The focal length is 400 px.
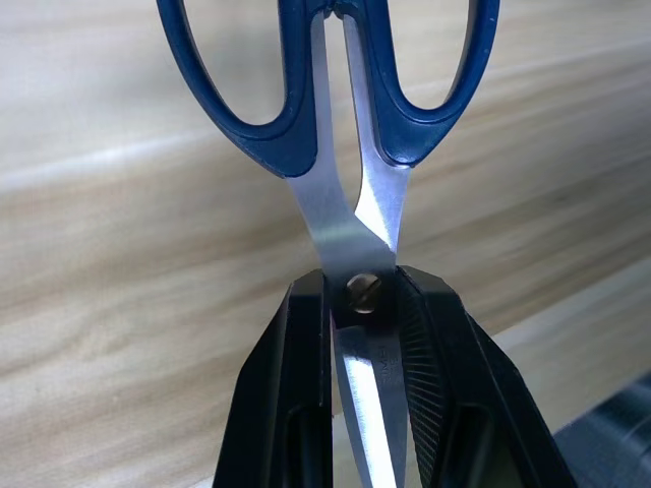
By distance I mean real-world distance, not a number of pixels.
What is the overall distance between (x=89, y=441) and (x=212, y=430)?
0.044 metres

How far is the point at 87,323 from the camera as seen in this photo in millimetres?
156

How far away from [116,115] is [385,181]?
0.147 metres

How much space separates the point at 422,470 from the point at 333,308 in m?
0.038

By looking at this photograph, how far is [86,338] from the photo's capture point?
0.155m

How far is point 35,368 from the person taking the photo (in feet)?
0.487

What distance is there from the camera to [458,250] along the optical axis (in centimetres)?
20.6

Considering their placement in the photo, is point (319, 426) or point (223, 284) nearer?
point (319, 426)

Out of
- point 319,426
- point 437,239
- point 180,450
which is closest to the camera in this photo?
point 319,426

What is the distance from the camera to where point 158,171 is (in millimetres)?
178

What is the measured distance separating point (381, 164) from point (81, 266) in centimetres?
13.5

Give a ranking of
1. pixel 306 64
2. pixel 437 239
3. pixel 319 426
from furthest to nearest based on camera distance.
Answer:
pixel 437 239 > pixel 306 64 > pixel 319 426

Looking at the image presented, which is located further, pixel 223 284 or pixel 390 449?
pixel 223 284

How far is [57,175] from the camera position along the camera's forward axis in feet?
0.548

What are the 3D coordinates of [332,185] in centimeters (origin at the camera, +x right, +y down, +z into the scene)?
(0.1, -1.4, 9.0)

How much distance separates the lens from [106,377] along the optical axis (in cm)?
15.3

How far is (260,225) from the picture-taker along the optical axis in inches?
7.24

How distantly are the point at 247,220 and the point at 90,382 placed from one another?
9.0 cm

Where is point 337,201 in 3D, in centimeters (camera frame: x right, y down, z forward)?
(0.2, -1.0, 9.1)

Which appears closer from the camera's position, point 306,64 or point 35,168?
point 306,64

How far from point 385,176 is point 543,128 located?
7.91 inches

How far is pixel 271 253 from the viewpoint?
18.2 cm

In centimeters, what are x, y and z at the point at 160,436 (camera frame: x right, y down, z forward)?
(-6.4, 7.4, 15.3)
